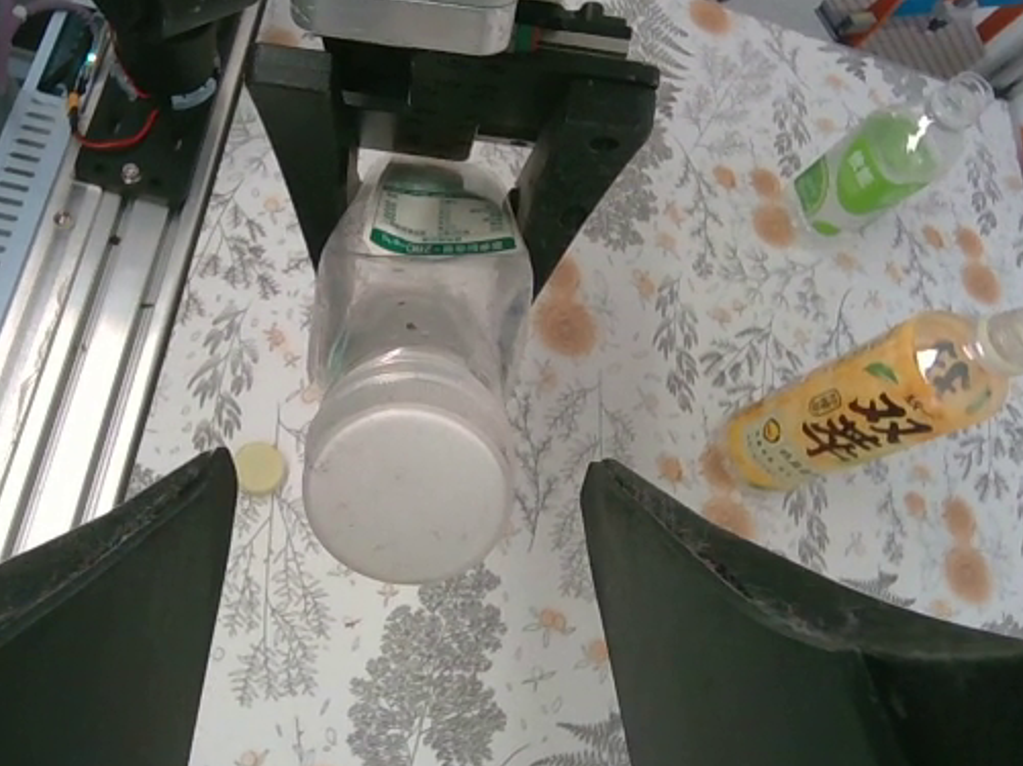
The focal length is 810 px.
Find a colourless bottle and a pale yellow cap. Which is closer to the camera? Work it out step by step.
Colourless bottle: at (413, 417), depth ≈ 14.2 cm
Pale yellow cap: at (256, 470), depth ≈ 46.9 cm
Compare the depths: 14.2 < 46.9
Closer: colourless bottle
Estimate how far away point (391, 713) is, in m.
0.441
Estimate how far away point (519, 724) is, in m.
0.456
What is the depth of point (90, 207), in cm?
50.5
